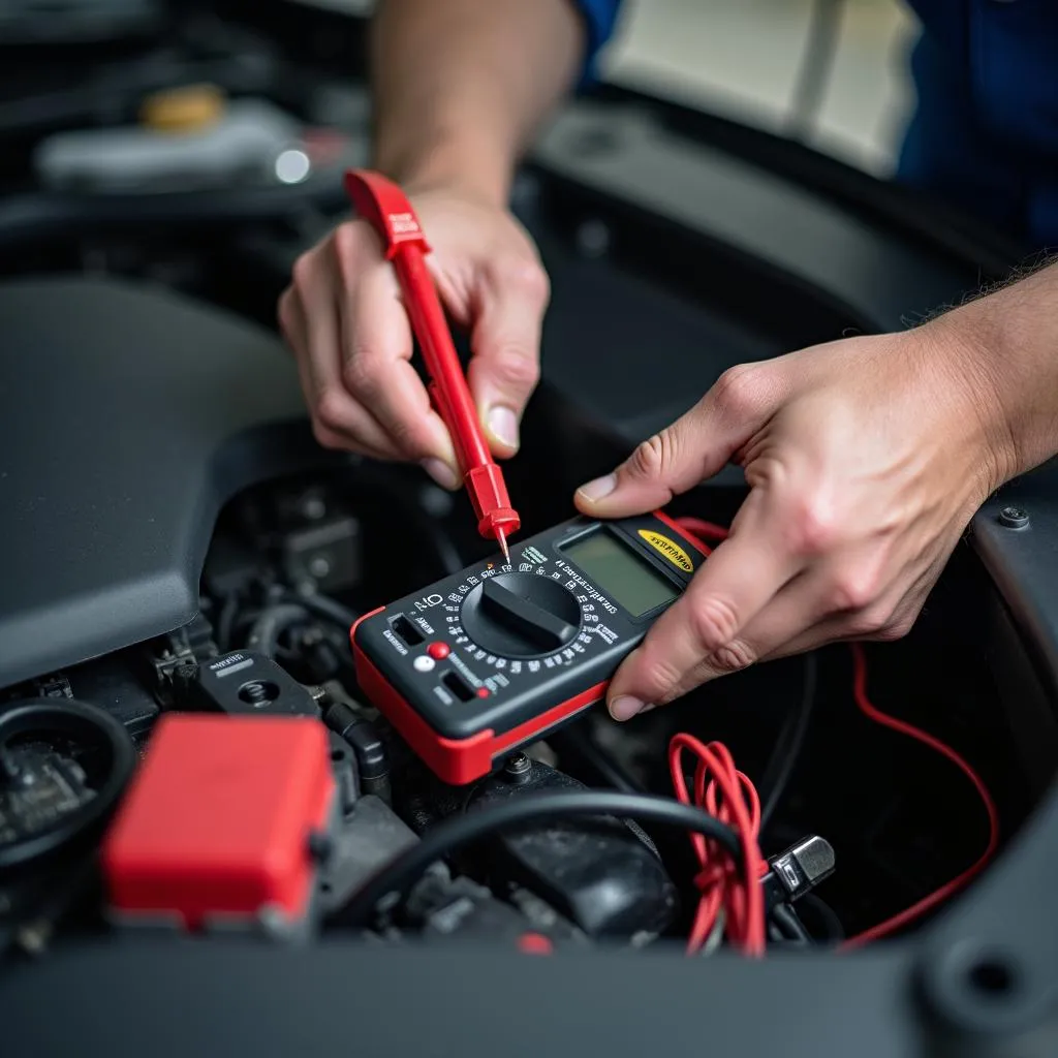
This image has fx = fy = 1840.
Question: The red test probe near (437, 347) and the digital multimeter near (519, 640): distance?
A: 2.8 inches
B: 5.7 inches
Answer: B

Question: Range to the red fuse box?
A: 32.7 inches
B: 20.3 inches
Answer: B

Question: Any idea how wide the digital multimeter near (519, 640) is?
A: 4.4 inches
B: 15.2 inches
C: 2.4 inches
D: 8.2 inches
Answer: C

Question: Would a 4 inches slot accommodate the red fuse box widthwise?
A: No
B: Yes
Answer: B

